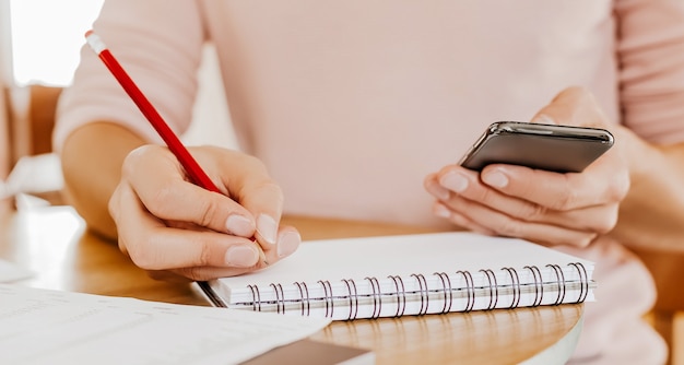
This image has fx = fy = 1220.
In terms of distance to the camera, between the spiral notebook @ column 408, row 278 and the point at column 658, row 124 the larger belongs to the point at column 658, row 124.
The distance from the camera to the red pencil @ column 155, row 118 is 65.2 cm.
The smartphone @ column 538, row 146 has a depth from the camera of 70.5 cm.
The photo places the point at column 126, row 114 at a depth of 95.0 cm.
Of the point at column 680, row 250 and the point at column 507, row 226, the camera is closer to the point at column 507, row 226.
